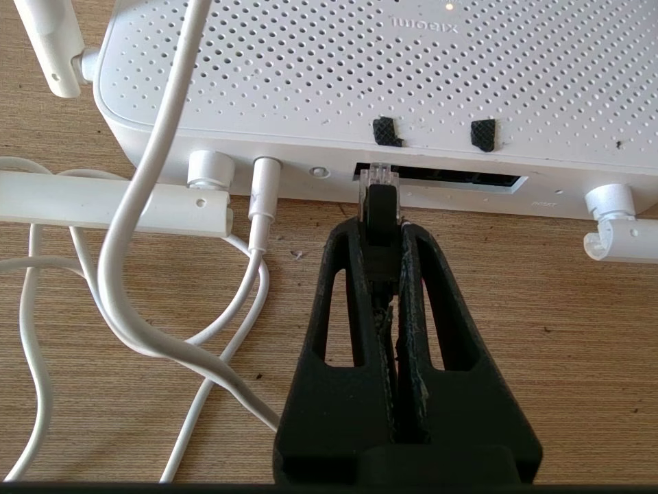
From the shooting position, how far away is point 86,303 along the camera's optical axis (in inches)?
5.54

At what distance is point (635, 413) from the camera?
0.140 meters

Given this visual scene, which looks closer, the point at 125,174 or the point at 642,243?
the point at 642,243

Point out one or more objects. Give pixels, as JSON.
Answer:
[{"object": "ethernet cable plug", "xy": [379, 206]}]

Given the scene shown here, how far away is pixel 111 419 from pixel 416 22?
6.15 inches

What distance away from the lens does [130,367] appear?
0.134 m

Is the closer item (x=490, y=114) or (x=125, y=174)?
(x=490, y=114)

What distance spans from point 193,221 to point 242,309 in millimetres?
34

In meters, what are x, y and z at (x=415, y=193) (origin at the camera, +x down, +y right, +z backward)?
(-0.019, 0.030, -0.153)

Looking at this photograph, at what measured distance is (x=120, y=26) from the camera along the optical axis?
14.1 cm

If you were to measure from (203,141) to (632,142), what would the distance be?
133 millimetres

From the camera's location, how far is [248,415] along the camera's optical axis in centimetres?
13.2

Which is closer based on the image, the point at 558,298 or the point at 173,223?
the point at 173,223

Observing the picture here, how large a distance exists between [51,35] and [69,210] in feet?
0.180

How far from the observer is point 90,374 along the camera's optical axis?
0.133 meters

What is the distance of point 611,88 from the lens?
0.144m

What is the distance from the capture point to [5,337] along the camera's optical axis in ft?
0.443

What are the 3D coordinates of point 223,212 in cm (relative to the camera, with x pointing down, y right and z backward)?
(-1.0, -3.0, -12.8)
